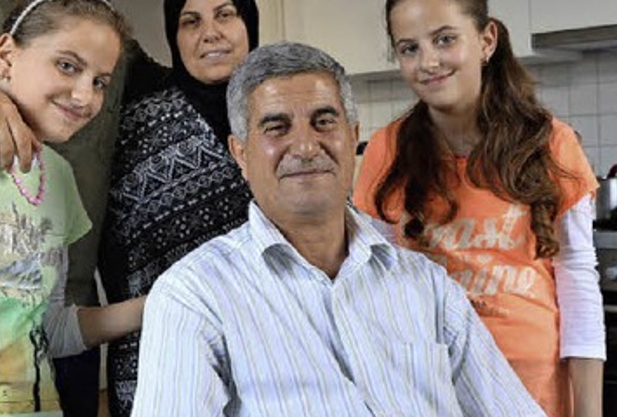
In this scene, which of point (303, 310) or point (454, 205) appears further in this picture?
point (454, 205)

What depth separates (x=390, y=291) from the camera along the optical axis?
54.0 inches

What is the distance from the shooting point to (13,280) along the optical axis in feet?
4.32

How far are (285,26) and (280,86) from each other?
2956 millimetres

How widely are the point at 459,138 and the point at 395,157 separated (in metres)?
0.12

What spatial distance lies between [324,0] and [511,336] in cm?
235

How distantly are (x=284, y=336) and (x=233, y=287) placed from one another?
3.8 inches

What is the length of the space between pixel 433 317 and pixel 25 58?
2.21ft

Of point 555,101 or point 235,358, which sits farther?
point 555,101

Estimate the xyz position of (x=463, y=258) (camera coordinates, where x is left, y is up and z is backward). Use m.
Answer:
(-0.26, -0.08, -1.69)

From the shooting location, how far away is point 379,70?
146 inches

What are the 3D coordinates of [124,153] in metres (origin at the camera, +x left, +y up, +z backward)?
(0.34, 0.10, -1.83)

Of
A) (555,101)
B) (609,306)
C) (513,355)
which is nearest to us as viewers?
(513,355)

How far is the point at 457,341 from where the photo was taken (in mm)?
1387

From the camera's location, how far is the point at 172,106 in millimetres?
1843

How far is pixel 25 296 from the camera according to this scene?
4.36 ft

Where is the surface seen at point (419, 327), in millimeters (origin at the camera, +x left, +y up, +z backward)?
(-150, -161, -1354)

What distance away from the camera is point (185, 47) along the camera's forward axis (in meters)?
1.90

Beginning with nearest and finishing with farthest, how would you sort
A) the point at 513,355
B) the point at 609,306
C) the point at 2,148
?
the point at 2,148, the point at 513,355, the point at 609,306

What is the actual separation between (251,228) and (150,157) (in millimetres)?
490

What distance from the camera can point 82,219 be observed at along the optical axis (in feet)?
5.13

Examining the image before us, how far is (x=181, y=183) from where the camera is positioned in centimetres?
179

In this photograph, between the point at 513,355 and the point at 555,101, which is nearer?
the point at 513,355
